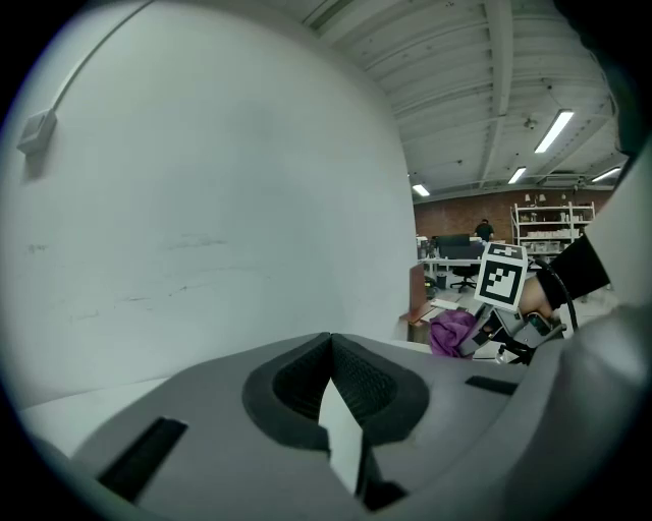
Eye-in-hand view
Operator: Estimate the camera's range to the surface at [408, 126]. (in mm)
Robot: From the viewpoint of this photo, the surface at [408, 126] is 1562 mm away.
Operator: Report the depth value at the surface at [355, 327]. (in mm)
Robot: The estimated depth of the surface at [355, 327] from the camera is 620 mm.
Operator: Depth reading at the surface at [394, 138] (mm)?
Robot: In camera coordinates, the surface at [394, 138] has a depth of 1088 mm.
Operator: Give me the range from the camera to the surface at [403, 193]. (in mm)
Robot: The depth of the surface at [403, 193] is 1100 mm.
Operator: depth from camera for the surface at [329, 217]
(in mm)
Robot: In camera coordinates, the surface at [329, 217] has a depth of 524 mm.
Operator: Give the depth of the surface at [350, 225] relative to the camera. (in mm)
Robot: The surface at [350, 225] lies at roughly 606 mm from the camera.
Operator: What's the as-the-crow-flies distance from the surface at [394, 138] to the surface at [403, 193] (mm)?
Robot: The direct distance between the surface at [394, 138] and the surface at [403, 193] works out to 540 mm.
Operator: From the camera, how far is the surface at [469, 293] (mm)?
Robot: The surface at [469, 293] has a depth from the camera of 2573 mm.
